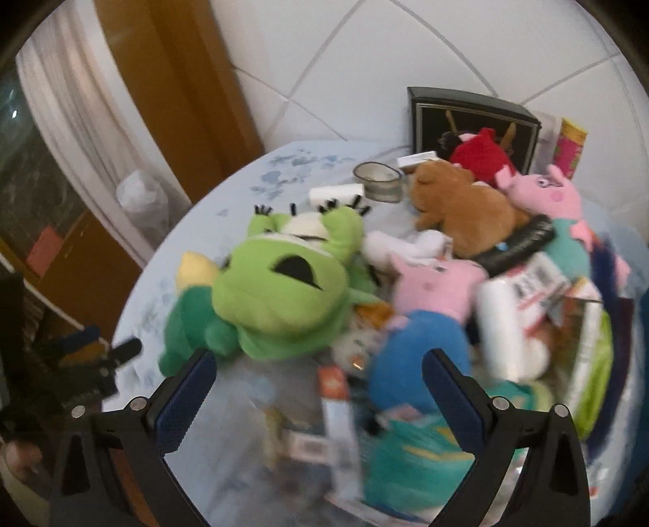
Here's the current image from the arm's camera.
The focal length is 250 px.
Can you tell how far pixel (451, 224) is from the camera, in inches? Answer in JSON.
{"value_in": 12.2}
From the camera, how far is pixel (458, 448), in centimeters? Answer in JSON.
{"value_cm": 11.8}
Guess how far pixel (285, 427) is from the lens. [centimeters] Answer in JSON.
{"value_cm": 24.2}
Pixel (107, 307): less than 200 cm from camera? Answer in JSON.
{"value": true}
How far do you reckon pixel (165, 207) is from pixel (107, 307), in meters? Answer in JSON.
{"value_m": 0.791}
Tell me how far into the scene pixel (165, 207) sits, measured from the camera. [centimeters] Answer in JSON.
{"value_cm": 109.8}
